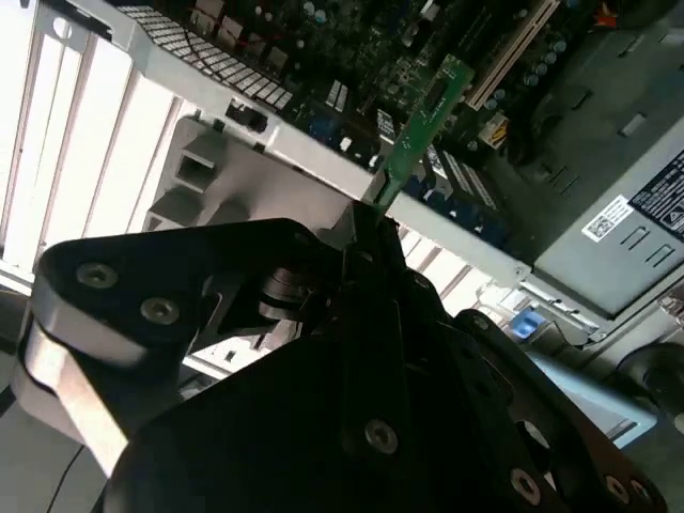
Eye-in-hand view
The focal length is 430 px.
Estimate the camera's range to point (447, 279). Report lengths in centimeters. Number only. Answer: 44.4
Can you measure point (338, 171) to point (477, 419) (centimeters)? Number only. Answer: 15.7
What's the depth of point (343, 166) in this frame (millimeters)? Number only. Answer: 211
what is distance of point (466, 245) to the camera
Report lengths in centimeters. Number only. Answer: 22.9
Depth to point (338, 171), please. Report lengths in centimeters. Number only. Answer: 21.3
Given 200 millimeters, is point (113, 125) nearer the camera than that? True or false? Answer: False.
